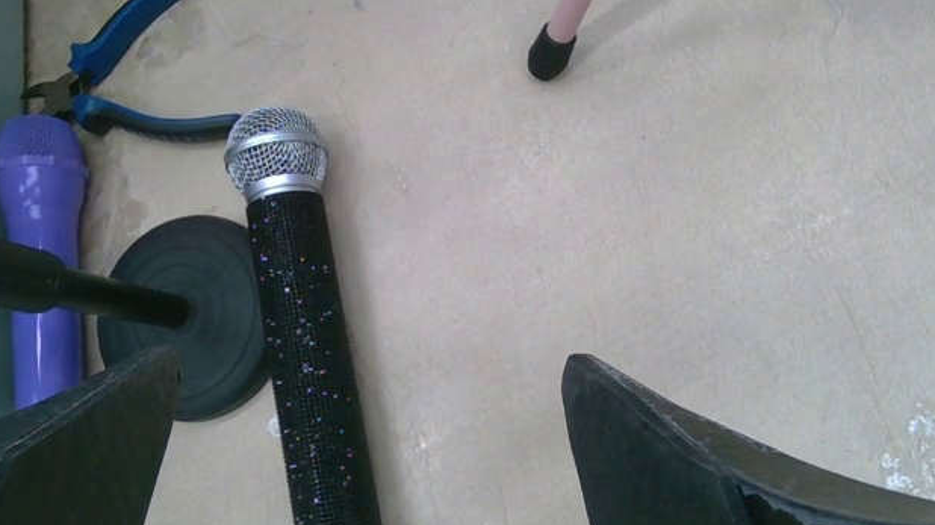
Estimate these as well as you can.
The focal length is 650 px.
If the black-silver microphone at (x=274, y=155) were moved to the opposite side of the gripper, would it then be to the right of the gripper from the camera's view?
yes
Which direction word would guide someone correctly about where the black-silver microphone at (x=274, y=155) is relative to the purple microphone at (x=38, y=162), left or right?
right
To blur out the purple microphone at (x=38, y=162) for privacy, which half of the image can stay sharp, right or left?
right
